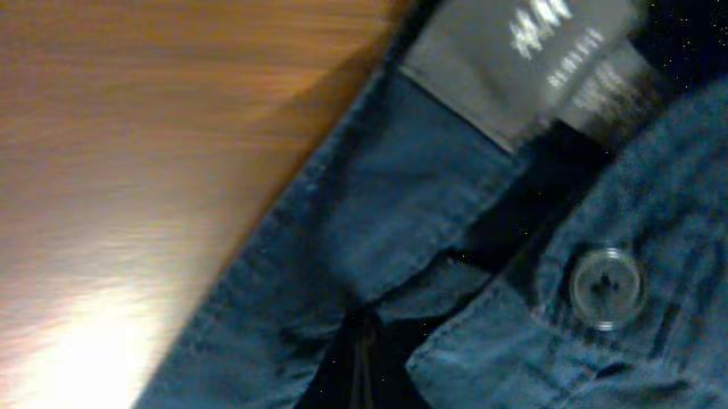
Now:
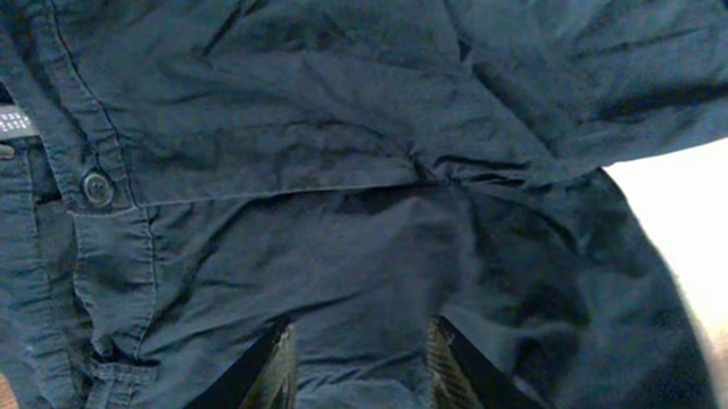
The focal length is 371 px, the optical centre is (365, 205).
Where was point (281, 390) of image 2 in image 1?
on the gripper
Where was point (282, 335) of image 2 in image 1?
on the gripper
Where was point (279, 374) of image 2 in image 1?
on the gripper
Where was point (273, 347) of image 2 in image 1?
on the gripper
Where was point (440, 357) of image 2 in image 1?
on the gripper
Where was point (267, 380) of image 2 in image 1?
on the gripper
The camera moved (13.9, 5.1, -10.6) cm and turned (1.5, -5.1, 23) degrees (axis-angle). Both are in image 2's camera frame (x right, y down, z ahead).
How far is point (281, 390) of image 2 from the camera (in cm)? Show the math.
Match in image 1: it moves with the camera, so can't triangulate
Depth by eye ~ 8.0 cm
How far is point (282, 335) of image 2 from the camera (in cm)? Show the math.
Match in image 1: it moves with the camera, so can't triangulate
Depth by eye ~ 8.1 cm
